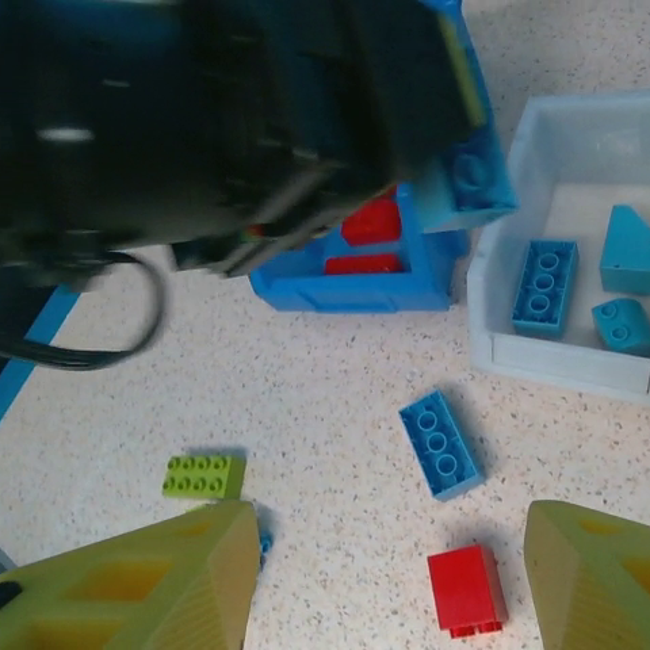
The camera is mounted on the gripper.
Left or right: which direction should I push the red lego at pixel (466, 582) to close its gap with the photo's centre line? left
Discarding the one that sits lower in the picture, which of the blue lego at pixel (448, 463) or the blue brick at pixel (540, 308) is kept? the blue brick
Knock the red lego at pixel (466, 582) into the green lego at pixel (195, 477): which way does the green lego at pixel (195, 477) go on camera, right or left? left
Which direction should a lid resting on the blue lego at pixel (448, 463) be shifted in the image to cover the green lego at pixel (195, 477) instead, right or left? left
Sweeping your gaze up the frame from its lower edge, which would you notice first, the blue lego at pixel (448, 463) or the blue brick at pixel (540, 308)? the blue lego
